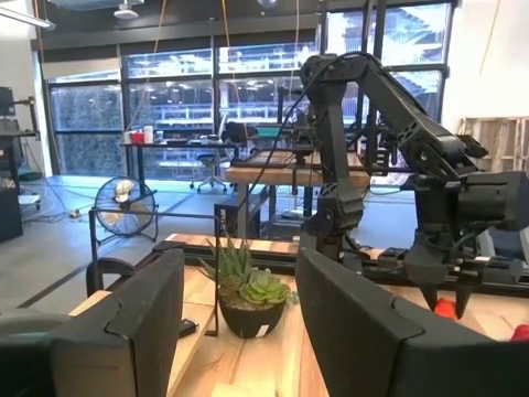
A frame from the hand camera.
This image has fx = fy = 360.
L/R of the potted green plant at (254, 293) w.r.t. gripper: right
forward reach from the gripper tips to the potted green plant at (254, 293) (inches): 13.2
